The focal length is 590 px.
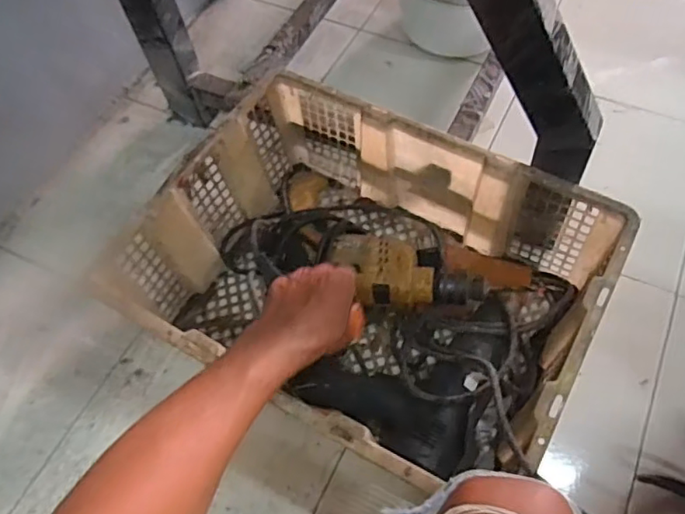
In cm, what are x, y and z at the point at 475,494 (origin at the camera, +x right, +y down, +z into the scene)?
(8.9, 15.6, 39.1)

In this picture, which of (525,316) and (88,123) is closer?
(525,316)

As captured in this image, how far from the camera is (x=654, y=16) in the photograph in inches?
38.83

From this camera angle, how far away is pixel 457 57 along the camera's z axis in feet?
3.109

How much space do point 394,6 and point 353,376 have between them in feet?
2.200

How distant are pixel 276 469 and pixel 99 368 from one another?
0.257 metres

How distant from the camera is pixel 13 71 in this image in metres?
0.817

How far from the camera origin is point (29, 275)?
0.836m

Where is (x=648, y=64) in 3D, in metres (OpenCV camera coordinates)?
(0.502, -0.316, 0.922)

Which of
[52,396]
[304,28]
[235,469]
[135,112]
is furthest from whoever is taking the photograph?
[135,112]

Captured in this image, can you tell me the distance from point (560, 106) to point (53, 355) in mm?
664

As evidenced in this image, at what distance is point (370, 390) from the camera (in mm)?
646

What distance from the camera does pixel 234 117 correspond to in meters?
0.703

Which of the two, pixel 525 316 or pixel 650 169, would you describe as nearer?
pixel 525 316

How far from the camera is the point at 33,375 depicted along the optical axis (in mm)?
760

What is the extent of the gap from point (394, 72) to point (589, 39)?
34.5cm

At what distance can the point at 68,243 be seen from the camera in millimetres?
846

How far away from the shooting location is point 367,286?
0.673m

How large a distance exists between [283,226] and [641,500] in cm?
50.1

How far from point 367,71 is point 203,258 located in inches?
16.44

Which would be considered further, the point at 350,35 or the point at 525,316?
the point at 350,35

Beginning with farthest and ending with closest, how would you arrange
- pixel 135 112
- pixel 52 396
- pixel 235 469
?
pixel 135 112 → pixel 52 396 → pixel 235 469

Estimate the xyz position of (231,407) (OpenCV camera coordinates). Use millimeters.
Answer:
(-75, 102, 412)
